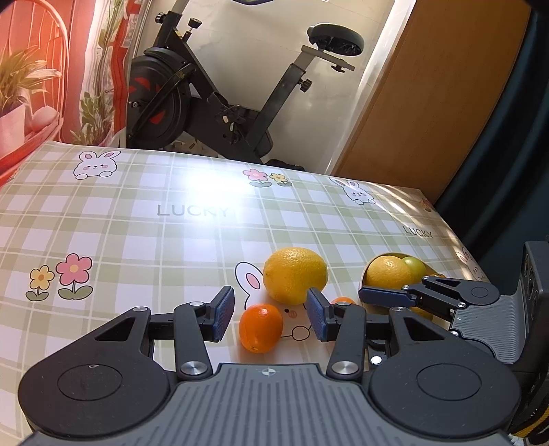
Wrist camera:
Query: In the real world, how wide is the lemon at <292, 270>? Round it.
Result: ~6 centimeters
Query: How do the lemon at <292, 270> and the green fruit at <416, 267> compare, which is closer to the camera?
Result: The lemon
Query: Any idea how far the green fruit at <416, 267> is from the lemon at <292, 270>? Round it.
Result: ~17 centimeters
